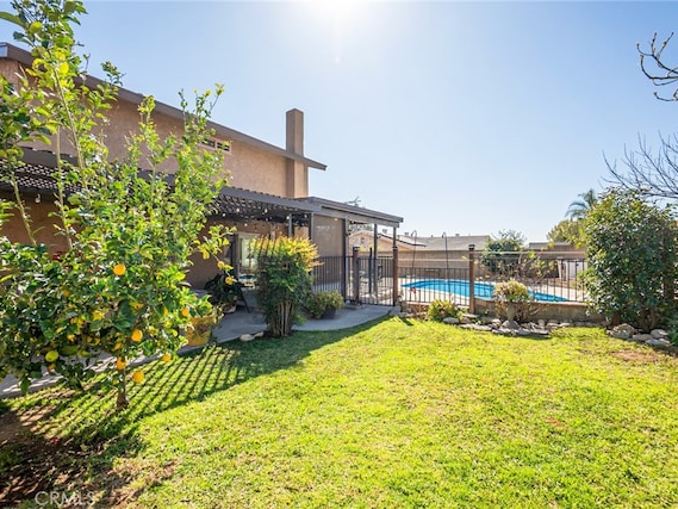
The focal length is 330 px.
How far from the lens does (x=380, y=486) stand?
8.75 ft

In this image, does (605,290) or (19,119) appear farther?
(605,290)

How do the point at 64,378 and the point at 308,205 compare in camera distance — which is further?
the point at 308,205

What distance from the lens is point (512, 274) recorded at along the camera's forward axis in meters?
12.3

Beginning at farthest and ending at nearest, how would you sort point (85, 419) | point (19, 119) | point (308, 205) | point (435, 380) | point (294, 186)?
point (294, 186), point (308, 205), point (435, 380), point (85, 419), point (19, 119)

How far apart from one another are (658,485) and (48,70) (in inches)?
244

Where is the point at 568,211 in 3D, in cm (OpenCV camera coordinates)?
(2528, -474, 3618)

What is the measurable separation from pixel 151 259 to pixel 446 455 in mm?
3248

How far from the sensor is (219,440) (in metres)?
3.36

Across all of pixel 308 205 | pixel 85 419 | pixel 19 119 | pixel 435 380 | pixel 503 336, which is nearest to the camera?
pixel 19 119

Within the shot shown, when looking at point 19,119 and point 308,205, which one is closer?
point 19,119

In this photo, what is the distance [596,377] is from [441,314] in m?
4.21

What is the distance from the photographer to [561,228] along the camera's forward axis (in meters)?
30.2

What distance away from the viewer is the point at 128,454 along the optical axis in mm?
3114

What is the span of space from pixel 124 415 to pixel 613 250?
961 centimetres

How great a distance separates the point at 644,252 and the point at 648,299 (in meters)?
1.01

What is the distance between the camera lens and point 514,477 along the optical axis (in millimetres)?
2764

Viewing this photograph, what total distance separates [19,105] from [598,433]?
6.16 metres

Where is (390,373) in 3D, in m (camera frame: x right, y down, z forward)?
(0.80, 1.87, 5.16)

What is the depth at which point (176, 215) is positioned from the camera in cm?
352

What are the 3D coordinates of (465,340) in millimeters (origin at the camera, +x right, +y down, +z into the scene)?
(2660, 1804, 6929)

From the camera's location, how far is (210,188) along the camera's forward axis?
409 cm

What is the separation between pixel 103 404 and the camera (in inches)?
163
